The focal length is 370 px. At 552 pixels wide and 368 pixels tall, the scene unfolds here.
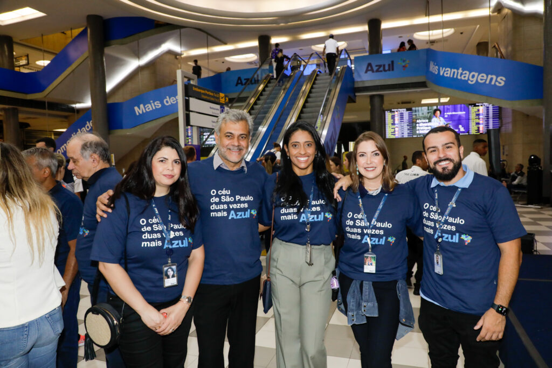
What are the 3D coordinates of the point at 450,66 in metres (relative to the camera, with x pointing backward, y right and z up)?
(-10.29, 4.90, 3.32)

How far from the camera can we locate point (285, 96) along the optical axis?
11.1 meters

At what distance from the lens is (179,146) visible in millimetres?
1896

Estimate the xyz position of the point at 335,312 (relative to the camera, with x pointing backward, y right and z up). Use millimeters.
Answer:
(-3871, 624, -1357)

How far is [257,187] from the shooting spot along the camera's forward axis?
2.24 metres

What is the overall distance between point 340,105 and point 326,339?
8557 mm

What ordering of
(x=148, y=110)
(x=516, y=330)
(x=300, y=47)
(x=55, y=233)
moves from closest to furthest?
1. (x=55, y=233)
2. (x=516, y=330)
3. (x=148, y=110)
4. (x=300, y=47)

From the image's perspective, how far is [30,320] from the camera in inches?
57.7

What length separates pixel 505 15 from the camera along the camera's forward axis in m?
12.2

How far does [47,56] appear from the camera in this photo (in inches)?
672

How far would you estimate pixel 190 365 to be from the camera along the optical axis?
9.32ft

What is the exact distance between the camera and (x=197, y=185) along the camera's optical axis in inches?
82.8

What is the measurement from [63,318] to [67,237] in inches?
21.2

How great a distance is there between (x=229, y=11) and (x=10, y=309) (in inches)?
487

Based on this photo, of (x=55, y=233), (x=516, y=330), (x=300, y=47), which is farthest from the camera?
(x=300, y=47)

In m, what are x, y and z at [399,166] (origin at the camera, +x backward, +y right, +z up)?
(-19.03, 6.41, 0.93)

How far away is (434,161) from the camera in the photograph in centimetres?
193

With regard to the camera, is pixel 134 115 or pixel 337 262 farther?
pixel 134 115

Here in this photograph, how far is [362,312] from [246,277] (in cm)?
66

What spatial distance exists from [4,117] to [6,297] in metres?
15.6

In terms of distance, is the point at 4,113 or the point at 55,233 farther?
the point at 4,113

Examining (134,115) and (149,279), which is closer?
(149,279)

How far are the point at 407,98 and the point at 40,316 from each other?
16.0 metres
